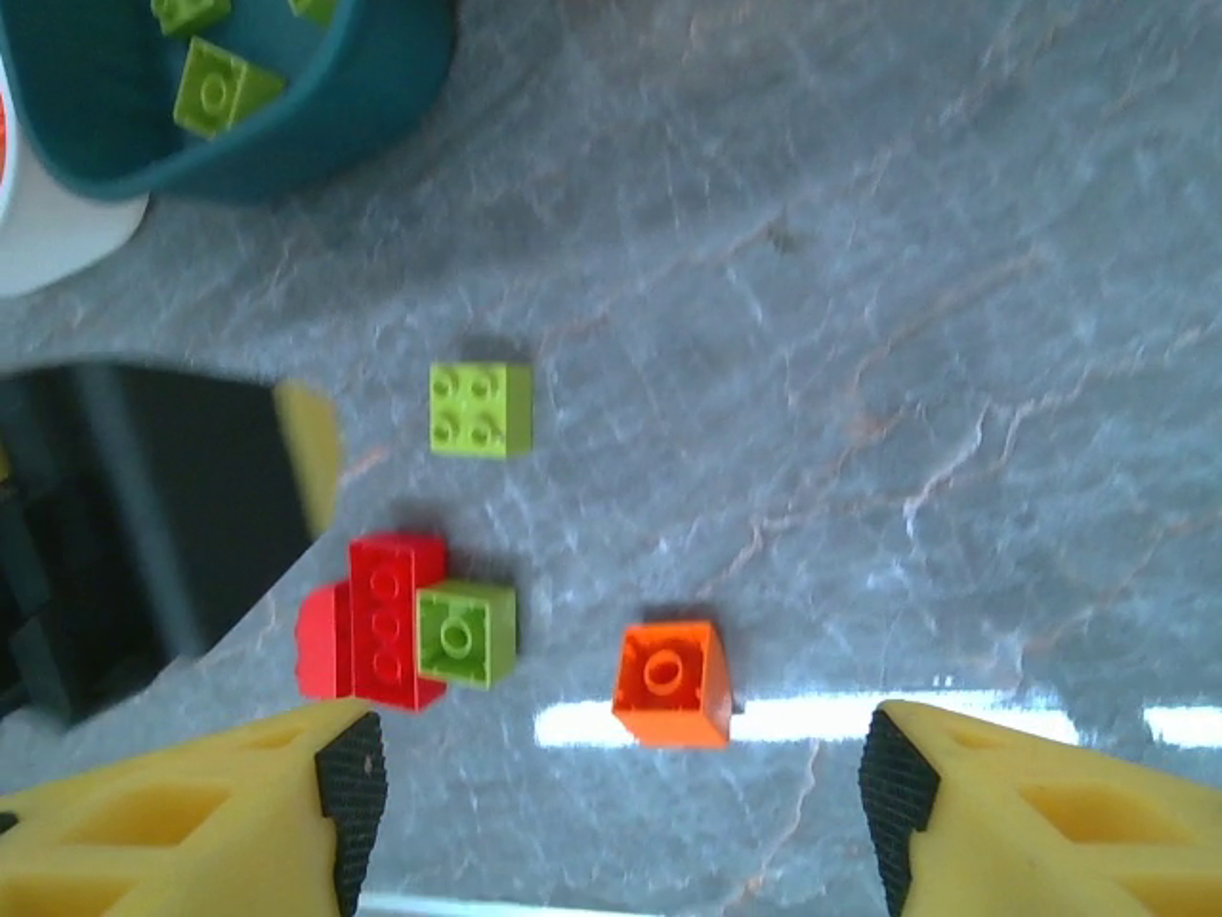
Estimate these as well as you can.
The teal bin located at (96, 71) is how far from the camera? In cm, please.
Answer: 29.3
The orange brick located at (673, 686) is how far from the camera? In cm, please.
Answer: 24.0
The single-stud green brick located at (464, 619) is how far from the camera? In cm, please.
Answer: 27.0
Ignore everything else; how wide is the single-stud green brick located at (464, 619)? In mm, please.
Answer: 37
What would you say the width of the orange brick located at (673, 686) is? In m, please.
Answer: 0.038
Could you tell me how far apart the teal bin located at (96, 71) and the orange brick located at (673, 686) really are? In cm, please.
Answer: 32.3
